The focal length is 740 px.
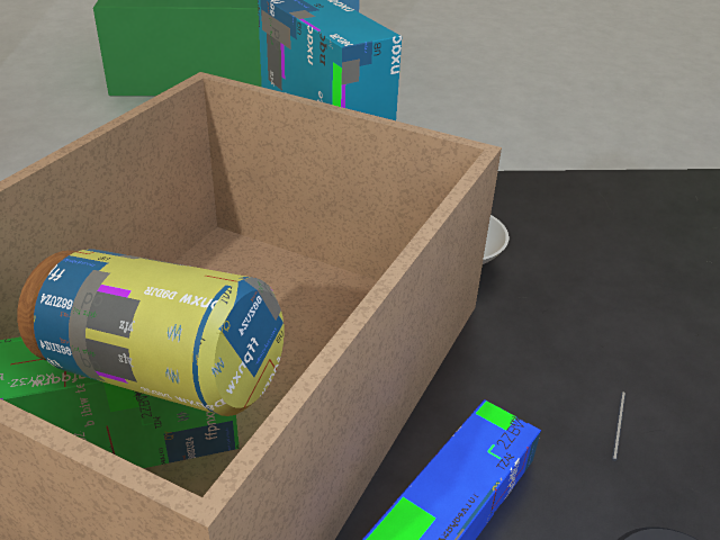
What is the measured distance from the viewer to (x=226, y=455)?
1.820ft

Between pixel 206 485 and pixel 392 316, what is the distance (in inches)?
7.54

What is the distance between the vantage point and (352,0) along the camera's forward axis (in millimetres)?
2648

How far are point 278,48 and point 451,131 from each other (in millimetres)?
1759

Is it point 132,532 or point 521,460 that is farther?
point 521,460

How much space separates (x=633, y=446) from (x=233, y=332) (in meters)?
0.35

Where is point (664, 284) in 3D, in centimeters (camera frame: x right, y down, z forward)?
(30.6, 1.4, 74.8)

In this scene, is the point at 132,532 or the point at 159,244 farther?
the point at 159,244

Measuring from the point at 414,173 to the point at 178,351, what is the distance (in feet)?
1.03

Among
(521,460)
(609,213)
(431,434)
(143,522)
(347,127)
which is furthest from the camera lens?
(609,213)

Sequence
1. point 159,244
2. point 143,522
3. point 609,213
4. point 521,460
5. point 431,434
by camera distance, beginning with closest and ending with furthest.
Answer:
point 143,522, point 521,460, point 431,434, point 159,244, point 609,213

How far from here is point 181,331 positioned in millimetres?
395

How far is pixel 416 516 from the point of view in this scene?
47.9cm

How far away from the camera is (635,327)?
0.69 metres

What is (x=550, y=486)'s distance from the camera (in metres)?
0.55

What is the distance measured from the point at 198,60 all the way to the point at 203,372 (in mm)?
2294

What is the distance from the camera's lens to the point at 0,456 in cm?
38.1

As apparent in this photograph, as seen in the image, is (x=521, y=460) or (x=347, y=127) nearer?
(x=521, y=460)

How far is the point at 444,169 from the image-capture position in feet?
2.06

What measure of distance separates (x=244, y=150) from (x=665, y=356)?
1.423ft

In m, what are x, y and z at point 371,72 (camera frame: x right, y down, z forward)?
(0.011, -0.176, 0.662)

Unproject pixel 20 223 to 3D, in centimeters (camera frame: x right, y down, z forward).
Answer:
(-25.1, -3.5, 55.0)

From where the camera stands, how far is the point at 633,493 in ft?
1.78
